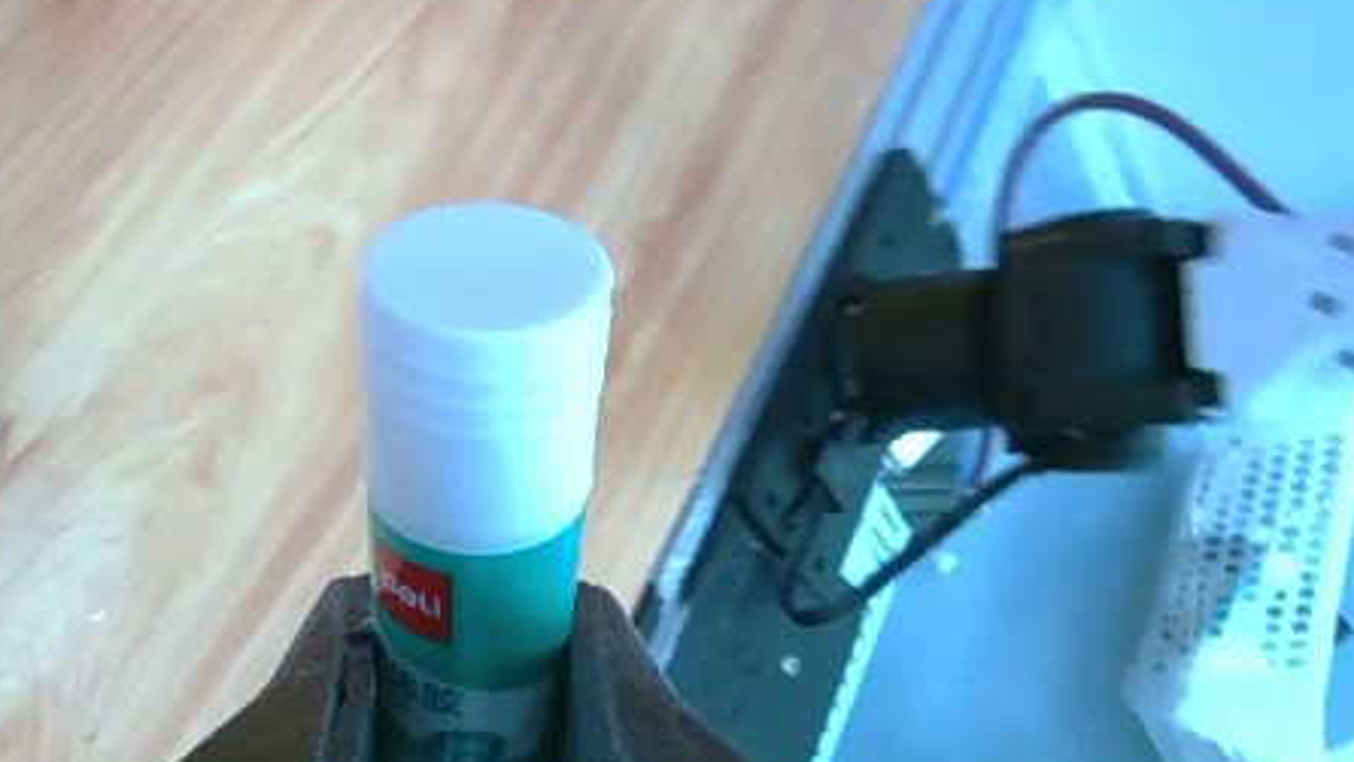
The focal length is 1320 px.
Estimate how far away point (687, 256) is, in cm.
47.9
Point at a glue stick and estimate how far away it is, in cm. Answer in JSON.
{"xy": [487, 274], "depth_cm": 9.8}
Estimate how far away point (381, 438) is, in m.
0.104
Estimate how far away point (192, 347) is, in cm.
33.4
